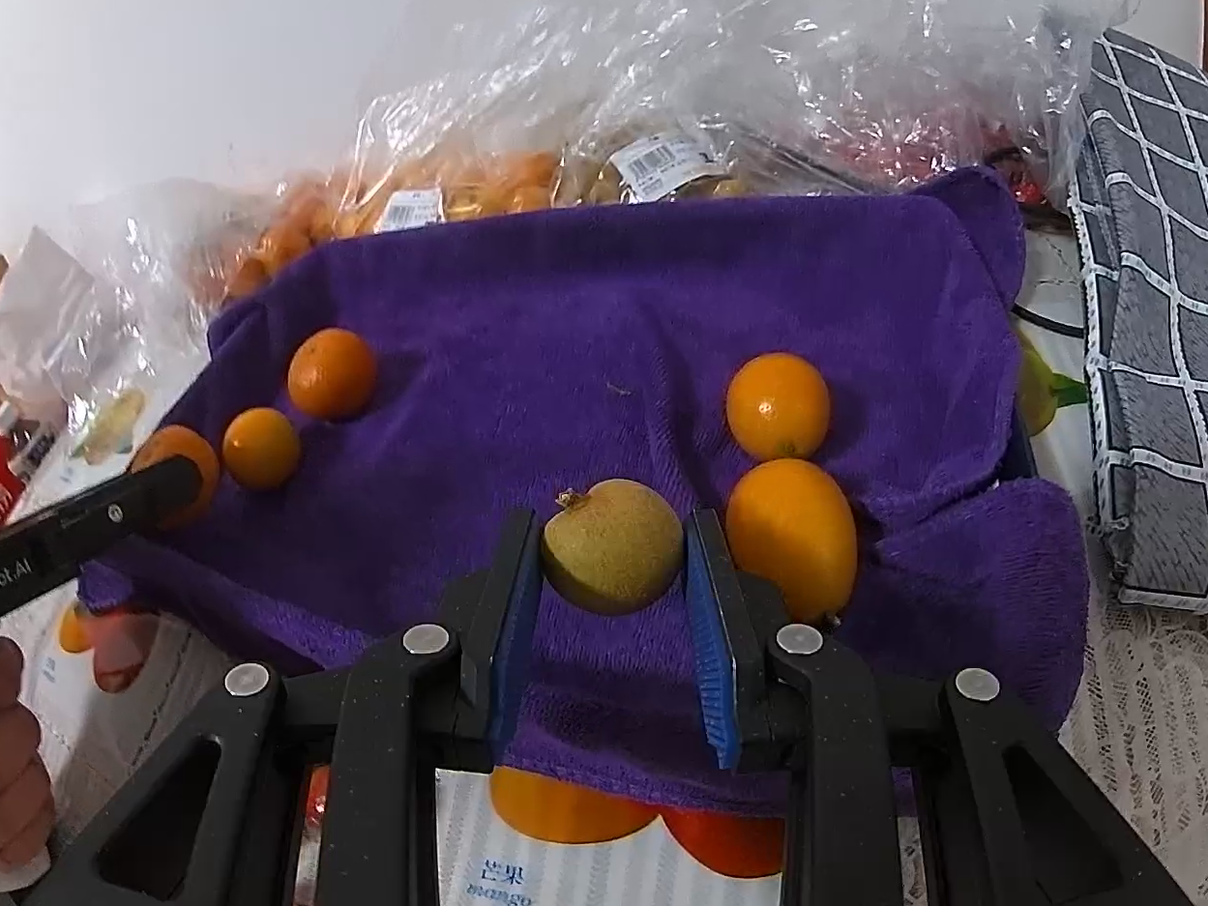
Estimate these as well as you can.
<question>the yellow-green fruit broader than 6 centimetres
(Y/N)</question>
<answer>N.</answer>
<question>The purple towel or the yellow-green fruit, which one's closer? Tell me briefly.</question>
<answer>The yellow-green fruit is nearer the lens.</answer>
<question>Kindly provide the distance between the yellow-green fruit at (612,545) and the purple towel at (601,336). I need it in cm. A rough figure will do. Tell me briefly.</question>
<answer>I'd say 14 centimetres.</answer>
